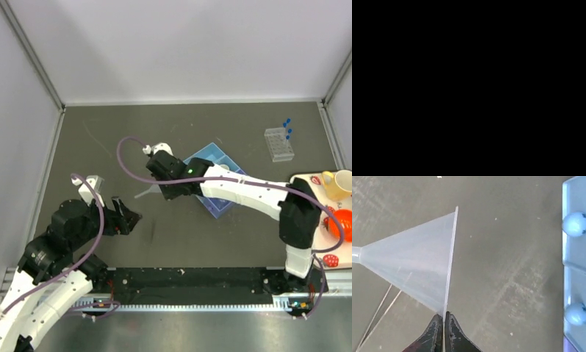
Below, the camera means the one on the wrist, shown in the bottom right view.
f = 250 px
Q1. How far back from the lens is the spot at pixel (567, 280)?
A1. 9.4 inches

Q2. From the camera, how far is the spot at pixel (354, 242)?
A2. 9.3 inches

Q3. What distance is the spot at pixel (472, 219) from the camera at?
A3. 9.2 inches

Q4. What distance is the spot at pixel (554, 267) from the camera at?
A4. 9.6 inches

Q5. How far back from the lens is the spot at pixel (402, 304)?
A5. 9.8 inches

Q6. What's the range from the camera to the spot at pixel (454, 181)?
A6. 9.0 inches

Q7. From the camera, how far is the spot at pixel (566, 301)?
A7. 9.6 inches

